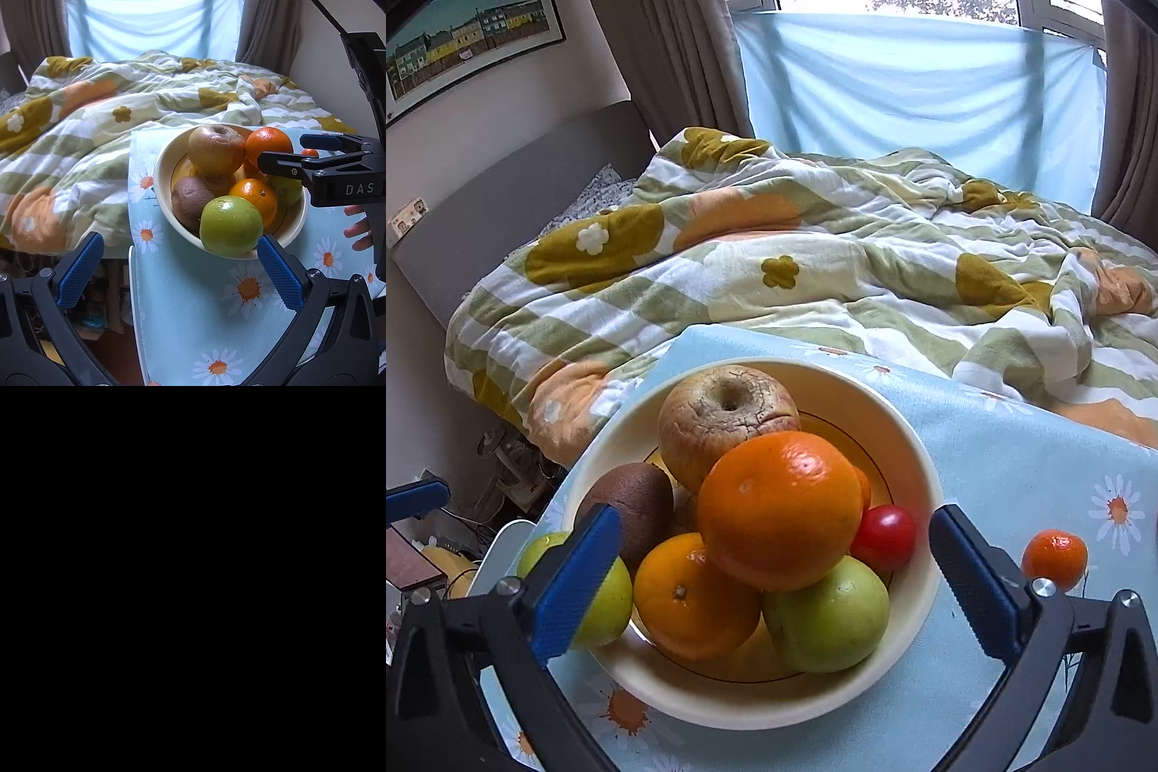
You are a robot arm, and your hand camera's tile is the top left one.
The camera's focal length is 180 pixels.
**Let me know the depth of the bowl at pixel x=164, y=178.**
0.217 metres

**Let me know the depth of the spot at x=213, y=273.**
0.186 metres

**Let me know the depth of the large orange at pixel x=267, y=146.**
0.186 metres

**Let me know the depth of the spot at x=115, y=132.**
0.549 metres

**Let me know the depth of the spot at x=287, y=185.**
0.196 metres

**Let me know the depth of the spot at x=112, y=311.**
0.511 metres

